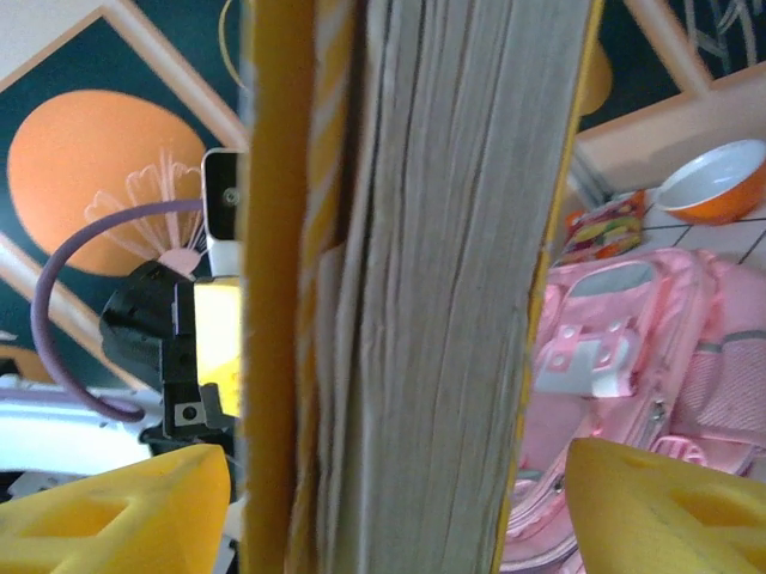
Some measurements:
Input: lateral offset of the large soft pink fabric backpack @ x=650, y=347 from the end effector's fingertips.
Output: right: 227 millimetres
Input: Distance from the jaw tips to the large soft pink fabric backpack along the approach axis?
Output: 272 millimetres
